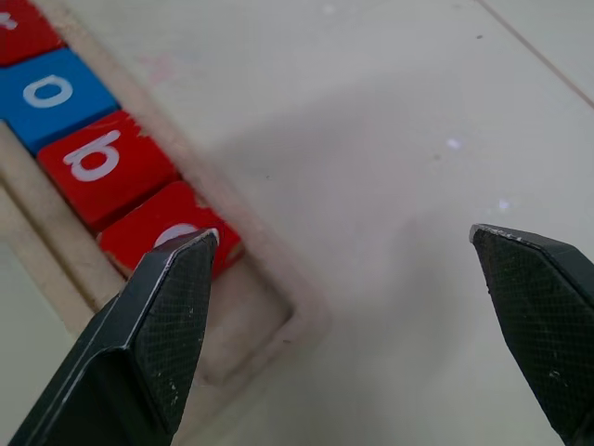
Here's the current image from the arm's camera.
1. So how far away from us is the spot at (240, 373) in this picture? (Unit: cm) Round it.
Somewhere near 10 centimeters.
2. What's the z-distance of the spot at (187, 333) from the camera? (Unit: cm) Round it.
Maybe 8 centimeters.
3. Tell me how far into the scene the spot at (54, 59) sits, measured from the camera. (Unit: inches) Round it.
Roughly 5 inches.
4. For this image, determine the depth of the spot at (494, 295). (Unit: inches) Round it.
4 inches, roughly.
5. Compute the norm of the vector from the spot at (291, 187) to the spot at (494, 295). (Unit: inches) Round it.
They're about 3 inches apart.
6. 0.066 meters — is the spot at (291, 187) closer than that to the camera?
no
